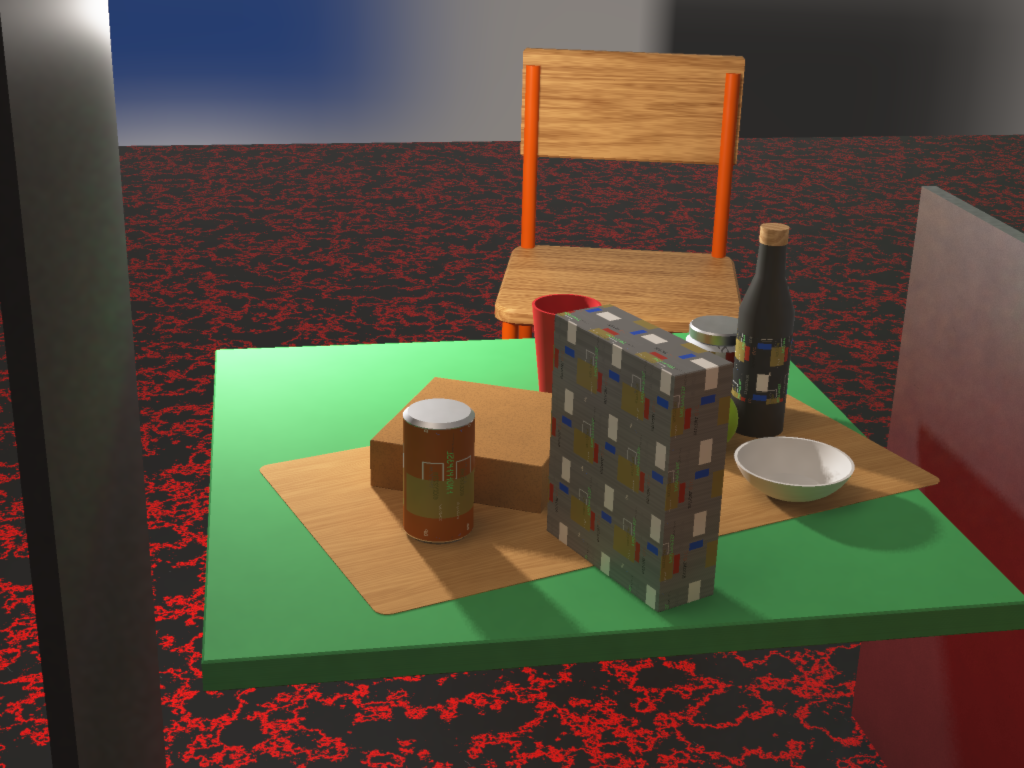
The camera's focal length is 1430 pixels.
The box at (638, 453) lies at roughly 120 cm from the camera.
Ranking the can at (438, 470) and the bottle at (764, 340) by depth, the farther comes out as the bottle.
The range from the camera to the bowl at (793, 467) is 148 cm.
